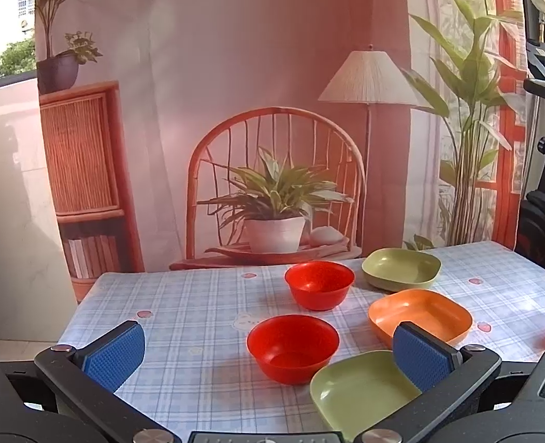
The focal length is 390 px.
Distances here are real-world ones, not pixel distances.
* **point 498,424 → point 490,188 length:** 107.5 cm
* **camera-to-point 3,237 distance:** 123.2 cm
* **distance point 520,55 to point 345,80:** 54.9 cm
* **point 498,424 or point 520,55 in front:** point 498,424
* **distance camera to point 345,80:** 83.0 cm
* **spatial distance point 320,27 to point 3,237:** 132.0 cm
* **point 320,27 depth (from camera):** 78.6 cm
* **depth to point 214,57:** 78.5 cm
